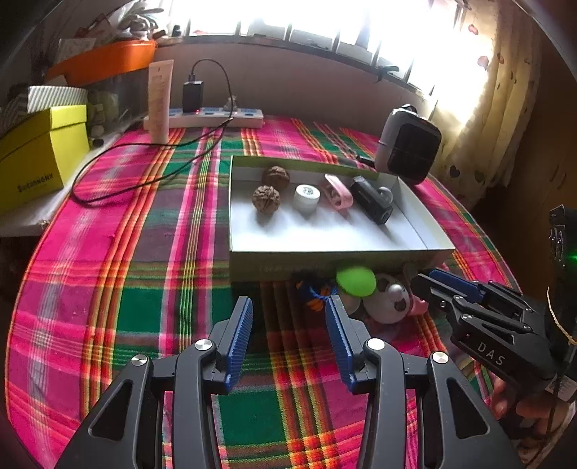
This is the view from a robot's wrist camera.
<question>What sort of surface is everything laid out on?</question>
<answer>A table with a colourful plaid cloth</answer>
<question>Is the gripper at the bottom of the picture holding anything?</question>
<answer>No, the black gripper's blue-tipped fingers are open and appear to be empty.</answer>
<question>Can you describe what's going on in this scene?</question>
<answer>Black robot grippers with blue tips reach in over a table covered with a bright plaid cloth. A shallow white-bottomed tray or box holds a few small items, and more small objects, including a green one, sit just in front of it. Behind the table are a bright window, a patterned curtain and a yellow box off to the left.</answer>
<question>The white cap @ (307,196) less wide than 3 in?</question>
<answer>Yes</answer>
<question>Is the thing @ (387,303) or the power strip @ (217,115) the nearer one? Tell me briefly.</question>
<answer>That would be the thing @ (387,303).</answer>
